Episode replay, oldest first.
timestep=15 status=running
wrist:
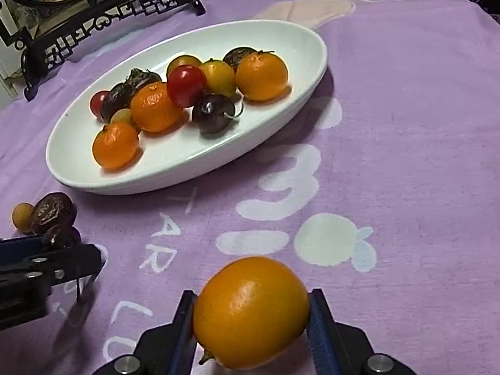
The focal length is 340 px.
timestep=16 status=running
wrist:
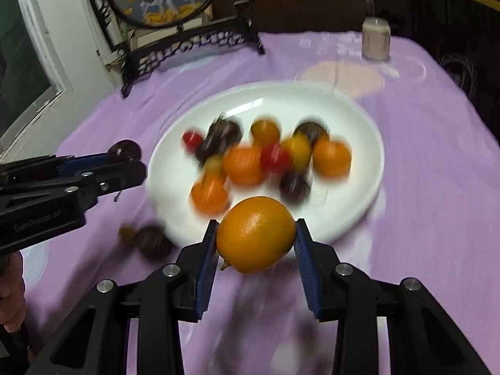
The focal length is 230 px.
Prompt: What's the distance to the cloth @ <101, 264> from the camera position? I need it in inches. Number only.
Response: 7.8

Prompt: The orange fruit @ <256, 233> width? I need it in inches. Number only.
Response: 1.5

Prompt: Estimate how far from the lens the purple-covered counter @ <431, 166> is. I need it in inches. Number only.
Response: 8.4

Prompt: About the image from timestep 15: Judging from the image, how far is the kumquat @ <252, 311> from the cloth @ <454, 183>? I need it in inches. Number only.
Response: 5.3

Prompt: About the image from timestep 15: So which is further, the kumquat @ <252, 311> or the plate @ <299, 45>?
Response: plate

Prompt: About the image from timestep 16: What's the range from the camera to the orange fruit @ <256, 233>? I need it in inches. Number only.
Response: 3.9

